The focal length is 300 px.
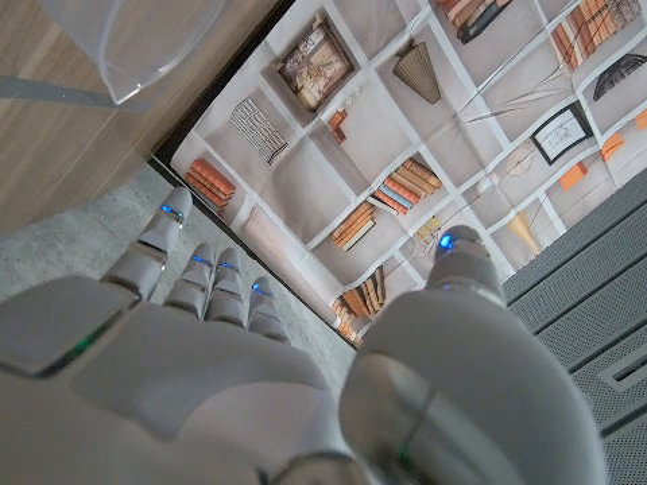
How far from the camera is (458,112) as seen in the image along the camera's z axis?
0.733m

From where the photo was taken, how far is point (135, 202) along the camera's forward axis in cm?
69.0

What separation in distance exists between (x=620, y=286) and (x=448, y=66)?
127.1 cm

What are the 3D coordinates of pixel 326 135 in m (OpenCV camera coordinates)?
(0.003, -0.227, 0.699)

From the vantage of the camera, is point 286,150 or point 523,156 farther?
point 523,156

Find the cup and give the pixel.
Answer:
(136, 39)

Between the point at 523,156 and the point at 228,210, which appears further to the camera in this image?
the point at 523,156

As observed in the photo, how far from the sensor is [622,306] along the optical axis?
1336 mm

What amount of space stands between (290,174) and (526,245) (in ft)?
2.156

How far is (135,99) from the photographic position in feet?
1.245

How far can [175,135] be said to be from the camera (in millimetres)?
675

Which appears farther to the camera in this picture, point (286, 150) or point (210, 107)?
point (286, 150)

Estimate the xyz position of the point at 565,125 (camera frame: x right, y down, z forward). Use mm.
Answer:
(557, -251, 788)

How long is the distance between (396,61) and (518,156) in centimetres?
37.0

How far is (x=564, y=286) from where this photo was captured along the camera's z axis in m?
1.517

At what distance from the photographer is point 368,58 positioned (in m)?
0.669

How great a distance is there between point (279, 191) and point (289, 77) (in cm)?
23.3

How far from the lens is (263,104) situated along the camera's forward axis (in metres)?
0.658
